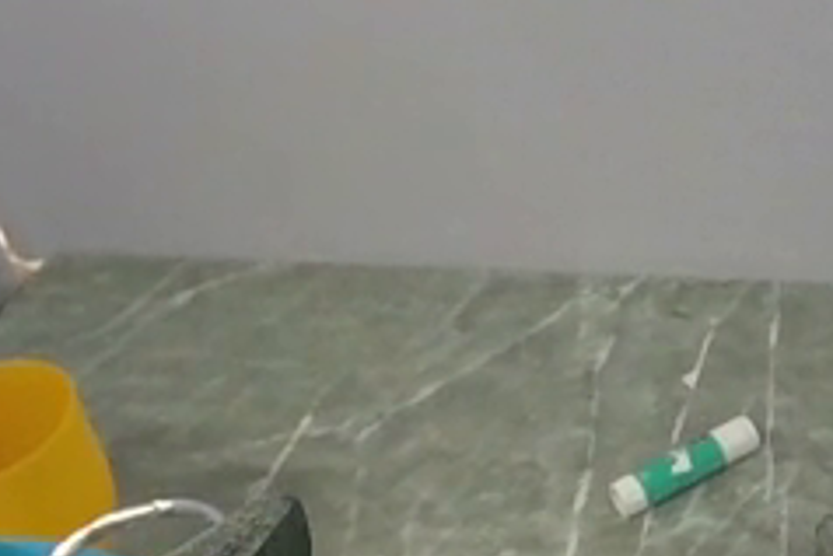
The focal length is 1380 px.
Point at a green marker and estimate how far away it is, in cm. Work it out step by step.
Pixel: (733, 442)
Endpoints: (613, 504), (756, 430)
Size in the image = √((756 − 613)² + (504 − 430)²) = 161 px
Physical size ≈ 8.5 cm
Distance = focal length × physical size ÷ size in the image = 1380 × 8.5 ÷ 161 = 72.9 cm
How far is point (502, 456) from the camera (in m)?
0.76
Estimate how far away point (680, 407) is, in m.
0.77
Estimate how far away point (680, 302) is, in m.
0.83
